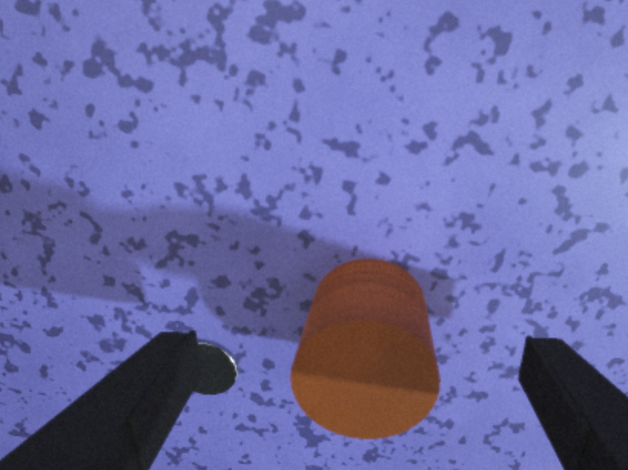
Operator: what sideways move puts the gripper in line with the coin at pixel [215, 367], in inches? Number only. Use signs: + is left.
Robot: 2.0
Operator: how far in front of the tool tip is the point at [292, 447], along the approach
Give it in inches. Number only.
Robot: 0.9
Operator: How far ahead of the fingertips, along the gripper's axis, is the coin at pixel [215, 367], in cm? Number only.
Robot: 2.2
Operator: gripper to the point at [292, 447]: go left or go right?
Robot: left
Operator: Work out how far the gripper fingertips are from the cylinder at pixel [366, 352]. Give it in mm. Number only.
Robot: 13
